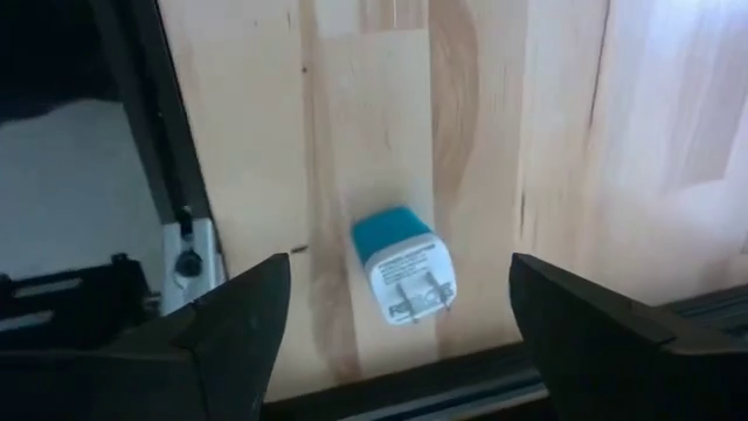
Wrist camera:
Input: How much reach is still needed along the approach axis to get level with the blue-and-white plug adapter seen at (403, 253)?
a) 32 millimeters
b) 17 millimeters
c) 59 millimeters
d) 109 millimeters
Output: a
